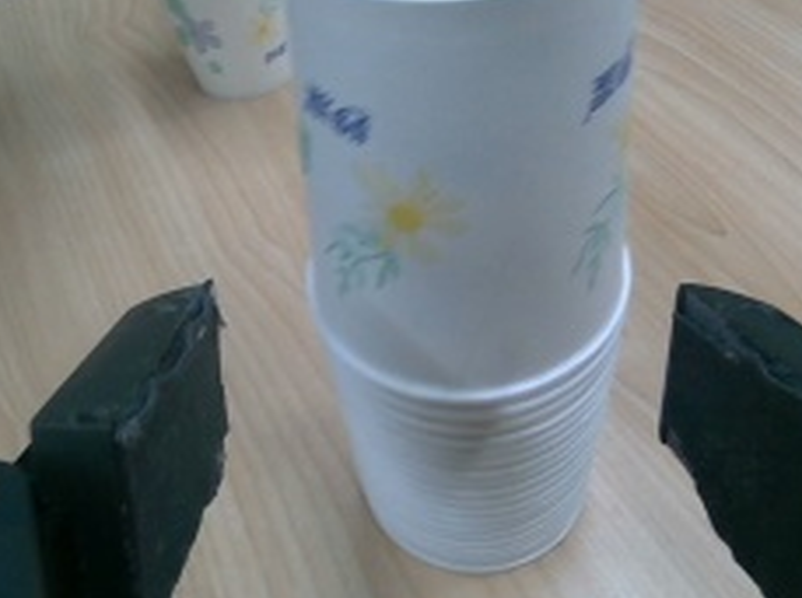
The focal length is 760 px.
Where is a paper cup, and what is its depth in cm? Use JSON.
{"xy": [464, 71], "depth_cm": 10.4}
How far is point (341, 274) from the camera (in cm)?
14.3
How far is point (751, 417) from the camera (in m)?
0.08
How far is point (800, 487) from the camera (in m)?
0.07
